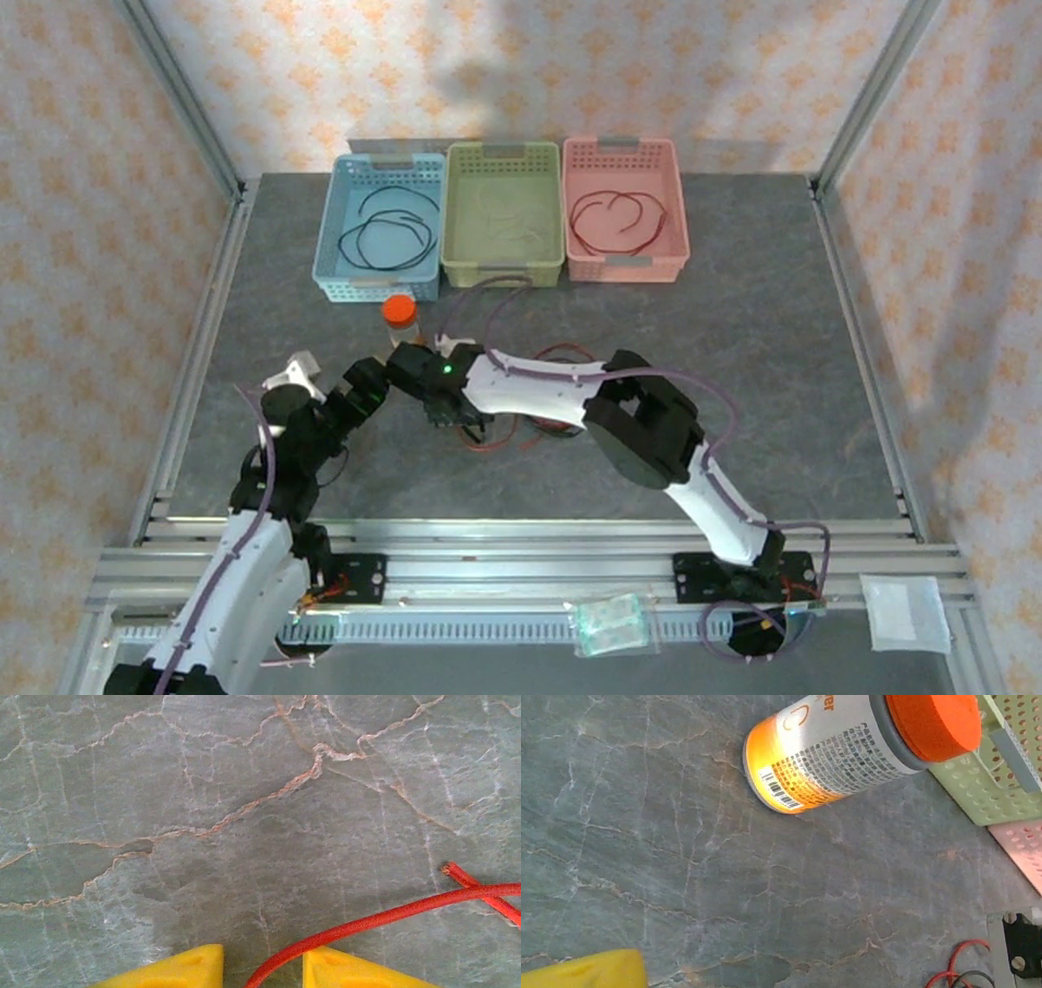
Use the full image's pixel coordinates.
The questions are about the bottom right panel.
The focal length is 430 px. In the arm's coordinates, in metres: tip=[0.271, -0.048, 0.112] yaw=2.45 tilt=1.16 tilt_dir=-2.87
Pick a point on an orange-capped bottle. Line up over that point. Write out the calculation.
Orange-capped bottle: pixel (865, 727)
Spot straight below the gripper: (619, 976)
Offset right in the image ~ 0.042 m
Offset up in the image ~ 0.093 m
Image right, in the arm's axes = (cos(yaw), sin(yaw)) = (cos(2.45), sin(2.45)) = (-0.770, 0.638)
Image up, in the arm's axes = (-sin(yaw), cos(yaw)) = (-0.638, -0.770)
Move = offset right * image right + offset up * image up = 0.042 * (-0.770, 0.638) + 0.093 * (-0.638, -0.770) = (-0.092, -0.045) m
Target = tip + move = (0.271, -0.048) + (-0.092, -0.045) = (0.179, -0.093) m
Length of the move = sqrt((-0.092)**2 + (-0.045)**2) = 0.102 m
Lined up already (within 0.02 m)? 0.102 >= 0.02, so no
